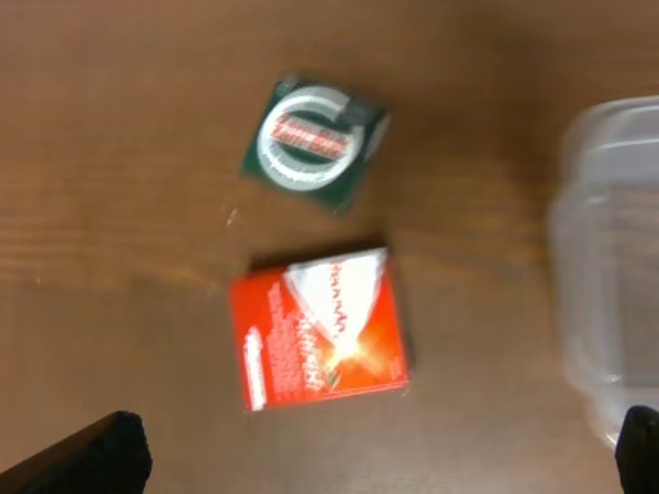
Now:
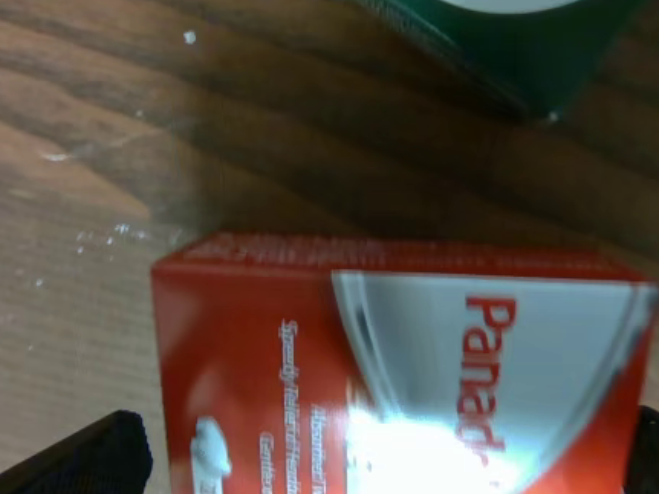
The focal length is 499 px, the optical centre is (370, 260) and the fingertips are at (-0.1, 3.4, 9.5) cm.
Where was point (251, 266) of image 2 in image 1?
[255, 277]
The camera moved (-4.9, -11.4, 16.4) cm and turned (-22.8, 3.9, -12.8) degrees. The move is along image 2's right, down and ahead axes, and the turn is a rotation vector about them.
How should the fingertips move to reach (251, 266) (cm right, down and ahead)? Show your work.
In image 1: (255, 277)
Lens distortion: small
With the camera's turn undone = (255, 277) rotated by (22.8, -3.9, 12.8) degrees = (230, 36)
Parallax in y = 36 - 266 = -230 px
Pixels from centre = 36 - 260 = -224 px
Depth = (focal length * move down - pixels from centre * move ahead) / parallax = (499 * (-11.4) - (-224) * 16.4) / (-230) = (-5688.6 - (-3673.6)) / (-230) = -2015 / (-230) = 8.8 cm
Right of the camera = (x - centre x) * depth / focal length = (251 - 370) * 8.8 / 499 = -2.1 cm
Down from the camera = (y - centre y) * depth / focal length = (266 - 260) * 8.8 / 499 = 0.1 cm
Offset = (right, down, depth) - fingertips = (-2.1, 0.1, 8.8) - (-0.1, 3.4, 9.5) = (-2.0, -3.3, -0.7) cm
Between the fingers? no
